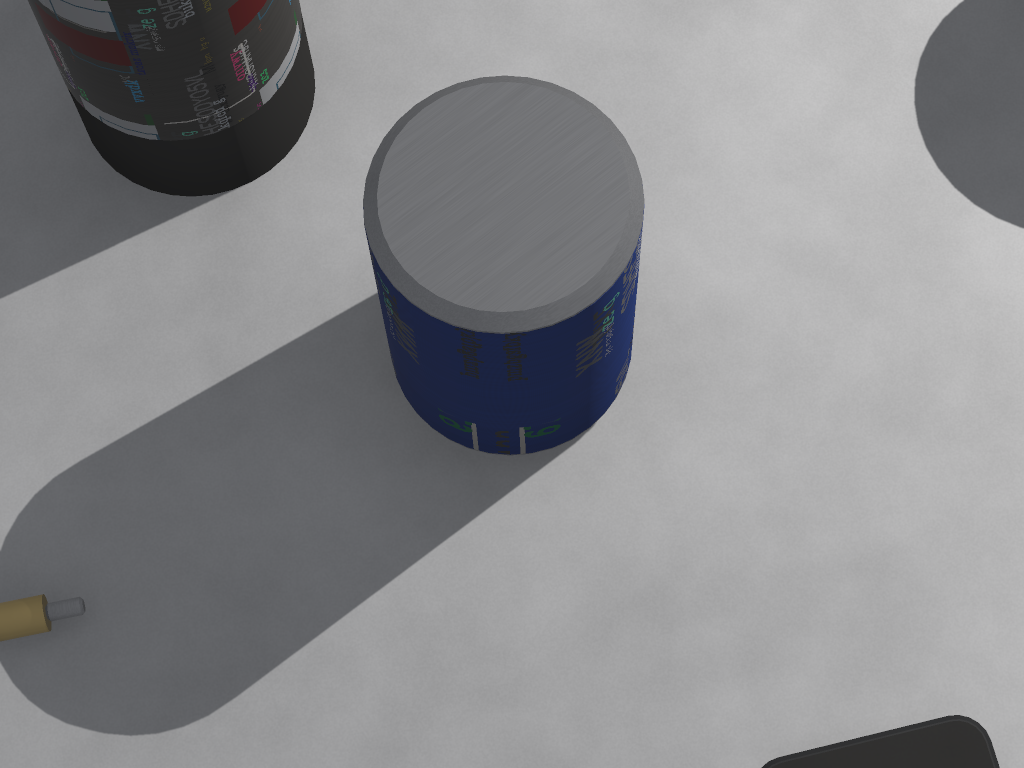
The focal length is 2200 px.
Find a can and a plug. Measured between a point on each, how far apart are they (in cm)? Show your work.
Can: pixel (506, 260), depth ≈ 56.7 cm
Plug: pixel (35, 615), depth ≈ 63.9 cm
Offset in the image plane ≈ 16.9 cm
Depth offset = 63.9 − 56.7 = 7.2 cm
Distance = √(offset in the image plane² + depth offset²) = √(16.9² + 7.2²) = 18.4 cm
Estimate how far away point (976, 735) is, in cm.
62.5
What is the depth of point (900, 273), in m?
0.682
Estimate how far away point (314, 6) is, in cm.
71.9
